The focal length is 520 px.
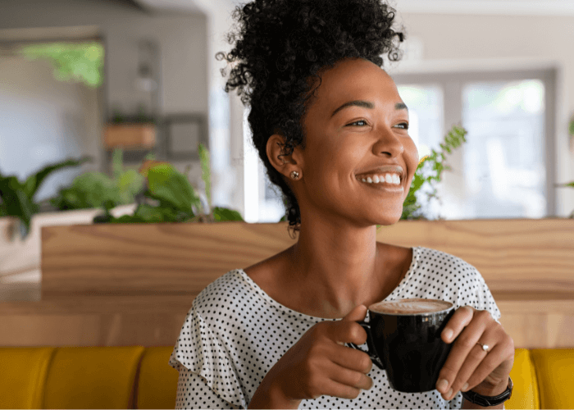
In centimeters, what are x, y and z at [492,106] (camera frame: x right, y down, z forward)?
(254, -122, 638)

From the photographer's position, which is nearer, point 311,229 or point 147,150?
point 311,229

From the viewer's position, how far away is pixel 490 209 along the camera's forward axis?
6.42 m

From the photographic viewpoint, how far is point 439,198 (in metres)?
1.38

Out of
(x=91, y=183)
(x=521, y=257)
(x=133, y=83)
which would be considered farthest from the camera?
(x=133, y=83)

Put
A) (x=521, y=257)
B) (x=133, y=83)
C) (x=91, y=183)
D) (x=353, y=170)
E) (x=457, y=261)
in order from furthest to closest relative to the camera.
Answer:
(x=133, y=83) > (x=91, y=183) > (x=521, y=257) > (x=457, y=261) > (x=353, y=170)

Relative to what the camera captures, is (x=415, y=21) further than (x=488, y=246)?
Yes

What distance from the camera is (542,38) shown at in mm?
6168

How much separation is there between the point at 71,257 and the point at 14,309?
0.68 feet

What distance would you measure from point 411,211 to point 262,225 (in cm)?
39

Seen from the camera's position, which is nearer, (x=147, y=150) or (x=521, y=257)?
(x=521, y=257)

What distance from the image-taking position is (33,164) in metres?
8.82

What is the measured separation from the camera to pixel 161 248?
4.24 feet

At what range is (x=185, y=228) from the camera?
4.22ft

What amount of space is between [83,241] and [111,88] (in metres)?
5.19

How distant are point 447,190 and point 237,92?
18.6ft

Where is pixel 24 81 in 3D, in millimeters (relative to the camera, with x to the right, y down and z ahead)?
(-4393, -2063, 8641)

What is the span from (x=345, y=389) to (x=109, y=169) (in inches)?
243

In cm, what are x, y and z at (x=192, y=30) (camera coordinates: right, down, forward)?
(-110, -203, 602)

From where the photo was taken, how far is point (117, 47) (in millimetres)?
6066

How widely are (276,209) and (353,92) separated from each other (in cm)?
606

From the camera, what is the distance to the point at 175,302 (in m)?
1.18

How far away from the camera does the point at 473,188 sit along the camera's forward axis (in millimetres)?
6395
